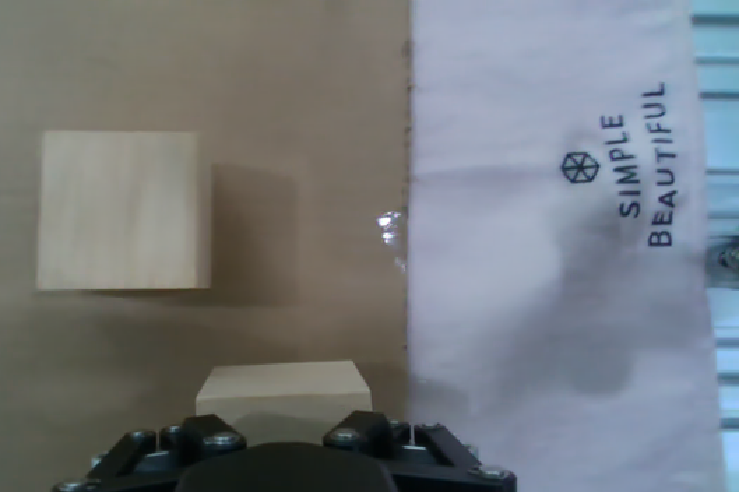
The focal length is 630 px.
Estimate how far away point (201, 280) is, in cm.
25.7
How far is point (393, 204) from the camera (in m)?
0.309
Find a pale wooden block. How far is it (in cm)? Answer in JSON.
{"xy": [126, 181], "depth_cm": 24.3}
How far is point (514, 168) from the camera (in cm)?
31.5
